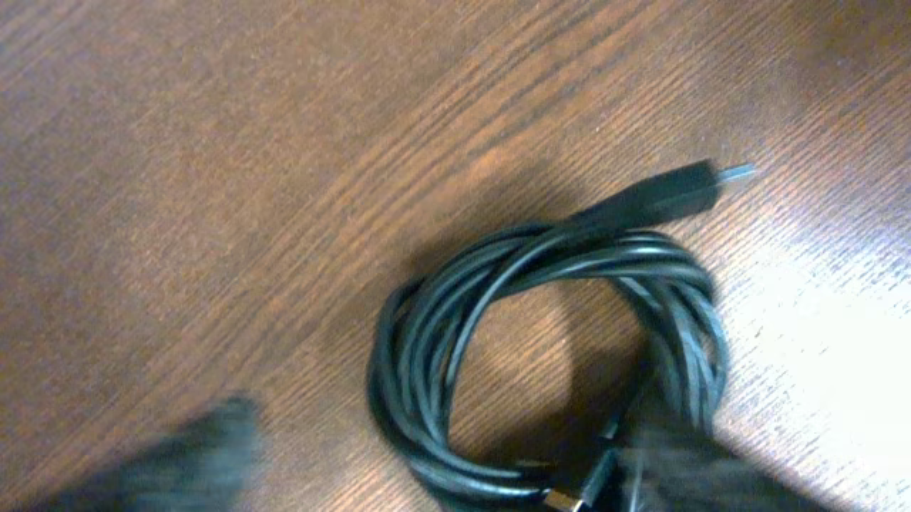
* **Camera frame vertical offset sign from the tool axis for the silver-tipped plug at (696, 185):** Up
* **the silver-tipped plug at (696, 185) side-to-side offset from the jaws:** 3 inches right
